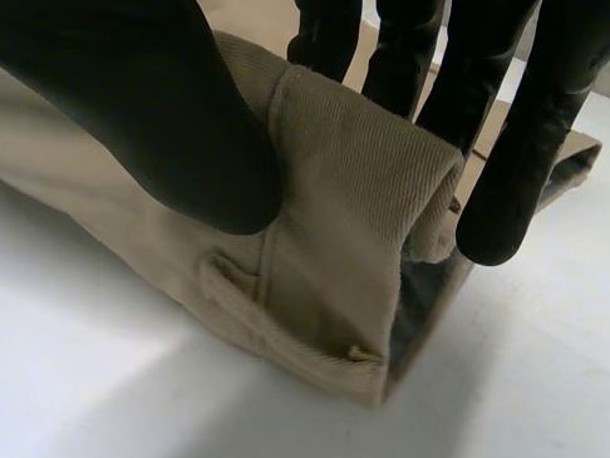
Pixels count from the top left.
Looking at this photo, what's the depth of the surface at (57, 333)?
15.2 centimetres.
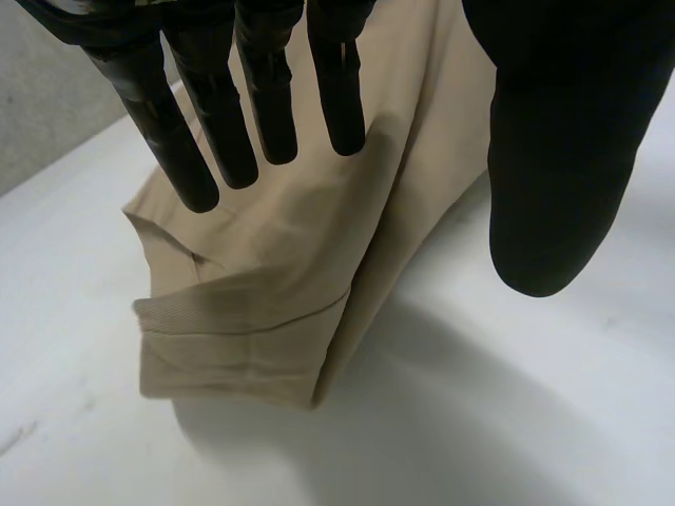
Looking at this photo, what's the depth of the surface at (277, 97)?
13.0 centimetres.
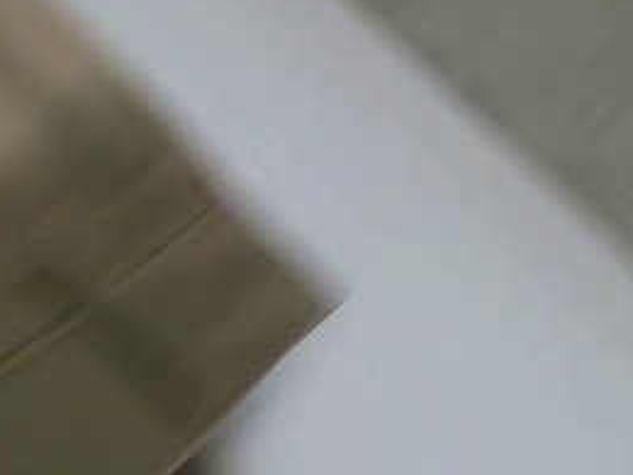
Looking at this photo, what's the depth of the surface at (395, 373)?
35.9 centimetres.
